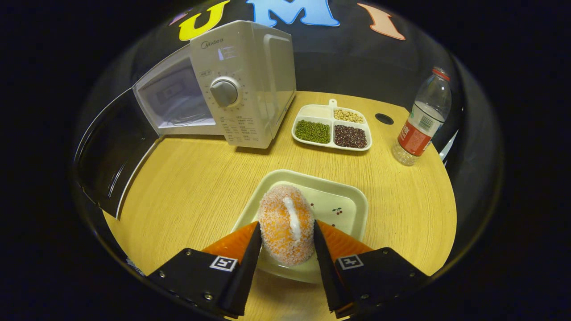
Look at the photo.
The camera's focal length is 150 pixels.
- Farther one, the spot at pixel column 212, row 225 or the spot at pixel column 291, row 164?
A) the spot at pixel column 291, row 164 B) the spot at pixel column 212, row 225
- A
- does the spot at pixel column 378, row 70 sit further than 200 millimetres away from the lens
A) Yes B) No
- A
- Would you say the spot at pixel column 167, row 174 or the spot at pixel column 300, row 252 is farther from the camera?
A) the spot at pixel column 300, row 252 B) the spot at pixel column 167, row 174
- B
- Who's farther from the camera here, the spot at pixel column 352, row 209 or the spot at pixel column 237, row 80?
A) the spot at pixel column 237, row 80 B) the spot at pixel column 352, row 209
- B
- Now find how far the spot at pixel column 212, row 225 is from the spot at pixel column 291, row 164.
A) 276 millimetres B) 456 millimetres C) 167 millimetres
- C
